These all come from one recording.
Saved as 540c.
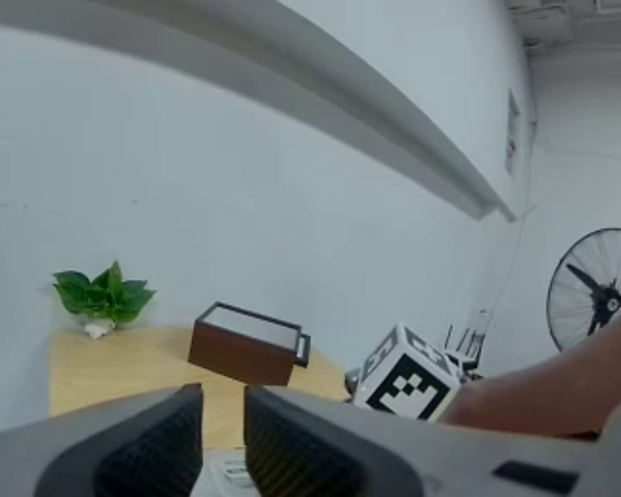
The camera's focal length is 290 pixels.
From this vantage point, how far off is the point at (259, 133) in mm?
706 millimeters
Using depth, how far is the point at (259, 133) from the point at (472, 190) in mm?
1669 millimeters
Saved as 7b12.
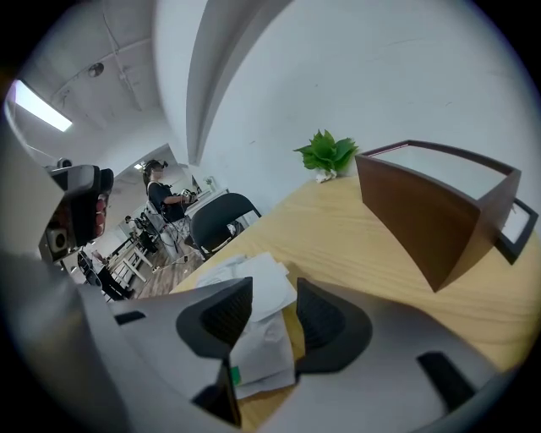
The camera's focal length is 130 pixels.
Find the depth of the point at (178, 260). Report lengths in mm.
2206 millimeters
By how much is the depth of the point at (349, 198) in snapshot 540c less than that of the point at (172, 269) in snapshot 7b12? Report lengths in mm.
1019 millimeters
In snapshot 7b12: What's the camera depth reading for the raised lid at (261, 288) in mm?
131 millimeters
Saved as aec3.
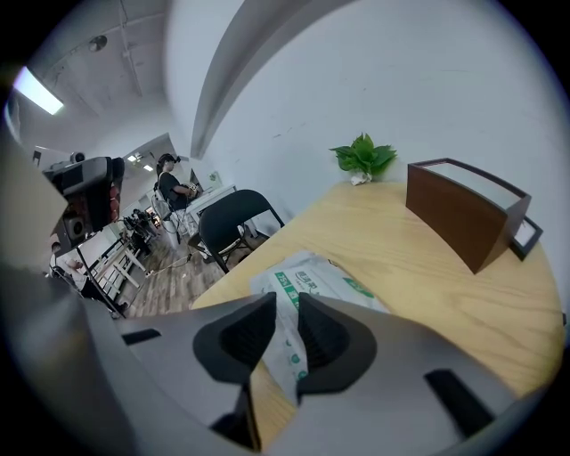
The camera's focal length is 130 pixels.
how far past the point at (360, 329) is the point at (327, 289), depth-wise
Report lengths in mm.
85 millimeters
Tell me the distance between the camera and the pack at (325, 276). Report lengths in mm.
155 millimeters
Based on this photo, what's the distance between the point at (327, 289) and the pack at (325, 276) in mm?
18 millimeters
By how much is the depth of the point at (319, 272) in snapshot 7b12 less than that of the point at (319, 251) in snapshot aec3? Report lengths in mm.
90 millimeters
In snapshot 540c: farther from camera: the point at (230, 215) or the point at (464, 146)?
The point at (464, 146)
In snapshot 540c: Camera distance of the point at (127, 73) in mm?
453 millimeters
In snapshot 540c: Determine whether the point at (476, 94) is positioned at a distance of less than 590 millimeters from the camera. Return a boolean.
False
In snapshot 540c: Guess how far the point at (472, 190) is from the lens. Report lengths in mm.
1874 millimeters
